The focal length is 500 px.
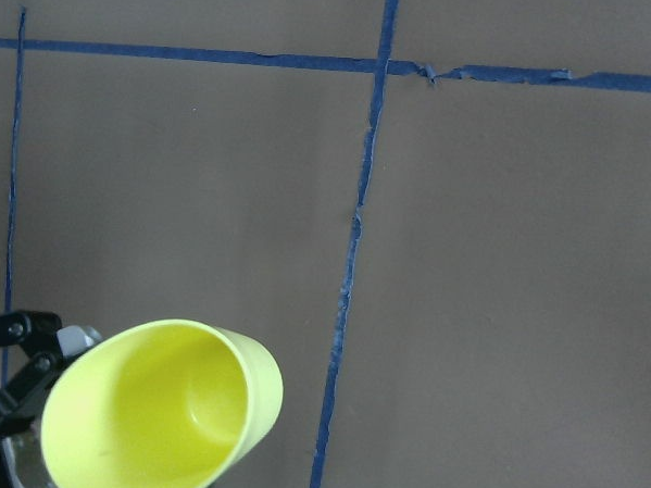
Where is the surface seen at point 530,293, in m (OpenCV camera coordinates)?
(0.139, 0.034, 0.341)

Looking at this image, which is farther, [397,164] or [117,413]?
[397,164]

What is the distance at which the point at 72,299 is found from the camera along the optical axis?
52.2 centimetres

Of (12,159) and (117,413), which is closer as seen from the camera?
(117,413)

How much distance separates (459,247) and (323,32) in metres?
0.193

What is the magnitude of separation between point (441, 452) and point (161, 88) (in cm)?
38.5

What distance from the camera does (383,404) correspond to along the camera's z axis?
1.290 ft

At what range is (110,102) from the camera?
476mm

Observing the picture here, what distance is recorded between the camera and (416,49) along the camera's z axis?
0.356 meters

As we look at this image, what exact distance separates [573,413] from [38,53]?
58.0 cm

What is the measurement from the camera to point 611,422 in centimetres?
32.9

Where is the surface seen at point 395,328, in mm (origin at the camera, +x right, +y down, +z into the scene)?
(53, 64, 383)

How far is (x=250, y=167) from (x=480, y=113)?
18.8cm

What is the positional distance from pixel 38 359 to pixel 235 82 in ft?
0.915

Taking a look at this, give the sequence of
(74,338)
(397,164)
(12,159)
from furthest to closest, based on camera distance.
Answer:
(12,159) > (397,164) > (74,338)

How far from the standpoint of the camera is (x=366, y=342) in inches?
15.50

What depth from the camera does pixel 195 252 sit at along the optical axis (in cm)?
45.2

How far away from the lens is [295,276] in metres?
0.413

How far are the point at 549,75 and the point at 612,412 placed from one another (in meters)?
0.222

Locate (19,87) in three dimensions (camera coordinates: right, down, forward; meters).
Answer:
(-0.324, -0.166, 0.526)

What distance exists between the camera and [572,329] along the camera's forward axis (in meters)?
0.333

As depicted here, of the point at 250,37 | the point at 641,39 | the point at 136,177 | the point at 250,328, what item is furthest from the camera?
the point at 136,177
